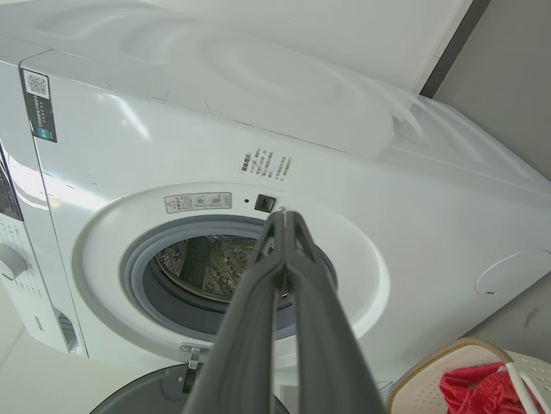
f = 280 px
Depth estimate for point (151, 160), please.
28.3 centimeters
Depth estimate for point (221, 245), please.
84.6 centimeters
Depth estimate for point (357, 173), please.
29.3 centimeters
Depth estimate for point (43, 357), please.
94.9 centimeters
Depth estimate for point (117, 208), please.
34.2 centimeters
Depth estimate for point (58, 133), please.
26.7 centimeters
